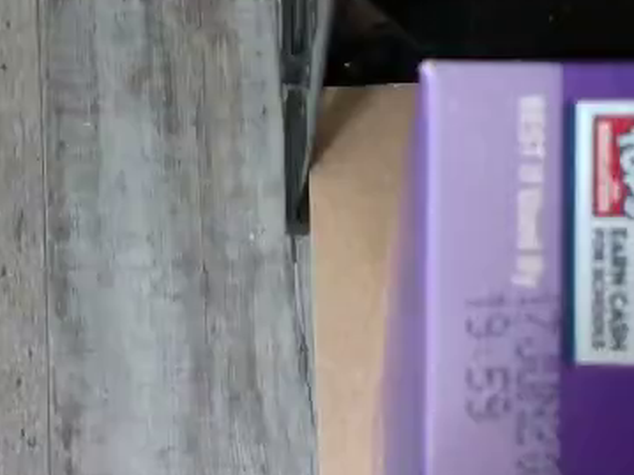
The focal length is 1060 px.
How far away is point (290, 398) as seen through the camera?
36.8 centimetres

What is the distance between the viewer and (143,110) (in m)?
0.380

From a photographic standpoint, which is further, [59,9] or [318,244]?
[59,9]

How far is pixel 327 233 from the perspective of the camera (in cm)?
30.3

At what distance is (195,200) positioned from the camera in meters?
0.377

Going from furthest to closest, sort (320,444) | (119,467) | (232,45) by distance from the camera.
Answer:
(232,45) > (119,467) > (320,444)

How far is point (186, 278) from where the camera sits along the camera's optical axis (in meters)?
0.372

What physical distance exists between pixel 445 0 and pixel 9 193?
0.610 ft

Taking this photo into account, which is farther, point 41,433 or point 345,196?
point 41,433

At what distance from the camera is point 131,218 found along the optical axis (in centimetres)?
37.4

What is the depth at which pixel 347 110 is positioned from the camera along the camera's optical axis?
1.013ft

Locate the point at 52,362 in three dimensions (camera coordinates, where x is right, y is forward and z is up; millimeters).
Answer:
(-92, 364, -43)

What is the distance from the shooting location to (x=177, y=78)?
0.383 metres

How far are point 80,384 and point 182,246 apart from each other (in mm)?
60

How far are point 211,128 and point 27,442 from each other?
12.7 cm

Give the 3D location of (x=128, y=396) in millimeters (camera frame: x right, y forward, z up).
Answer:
(-65, 364, -55)

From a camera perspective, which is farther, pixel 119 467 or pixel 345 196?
pixel 119 467

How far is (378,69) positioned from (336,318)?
72mm

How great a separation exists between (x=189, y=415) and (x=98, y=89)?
0.121 m

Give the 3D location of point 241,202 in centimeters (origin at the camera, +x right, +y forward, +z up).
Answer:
(-2.7, 37.8, 1.3)

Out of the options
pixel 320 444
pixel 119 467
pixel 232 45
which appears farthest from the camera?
pixel 232 45

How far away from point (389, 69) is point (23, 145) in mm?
143

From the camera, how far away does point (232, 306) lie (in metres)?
0.372
